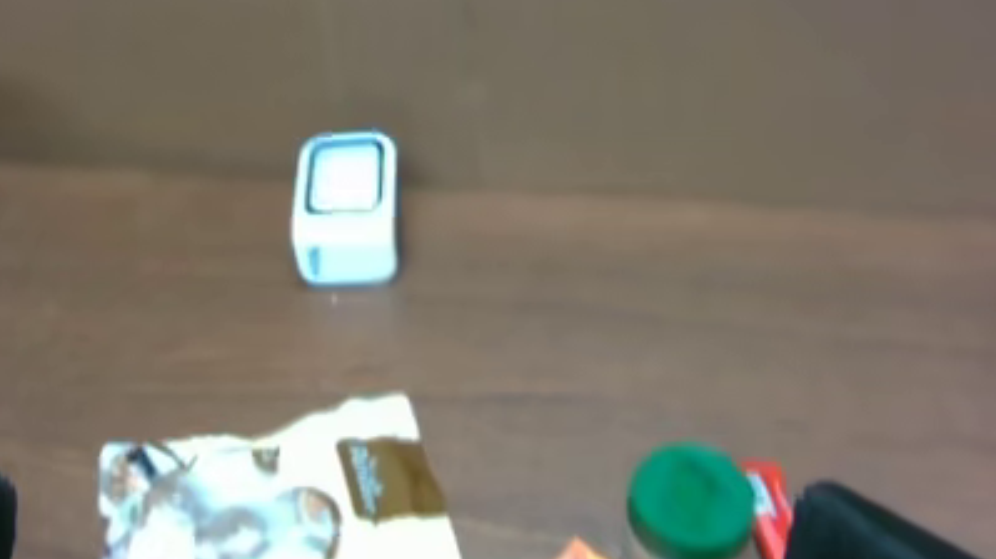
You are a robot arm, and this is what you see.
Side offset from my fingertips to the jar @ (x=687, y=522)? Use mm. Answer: Right 148 mm.
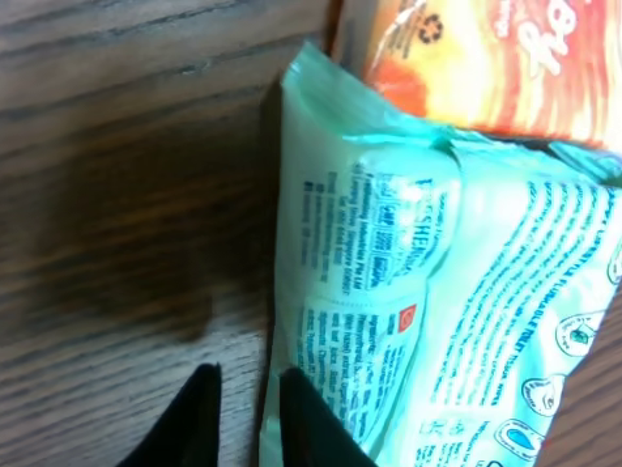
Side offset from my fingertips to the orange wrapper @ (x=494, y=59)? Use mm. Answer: Right 46 mm.
